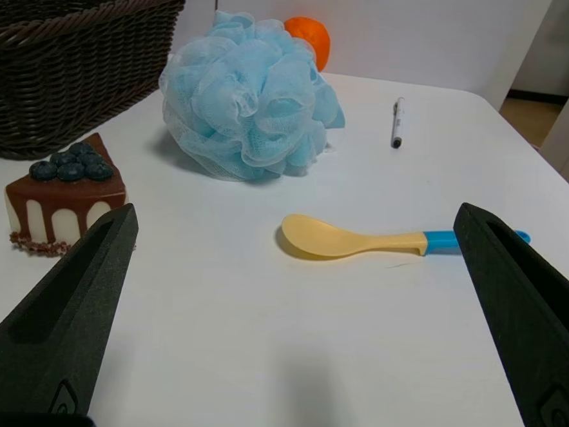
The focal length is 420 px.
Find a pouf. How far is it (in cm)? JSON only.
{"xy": [249, 97], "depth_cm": 29.1}
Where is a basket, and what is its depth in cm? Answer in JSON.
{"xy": [9, 84], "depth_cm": 28.8}
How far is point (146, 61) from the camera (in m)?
0.433
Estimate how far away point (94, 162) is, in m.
0.253
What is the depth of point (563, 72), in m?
2.646
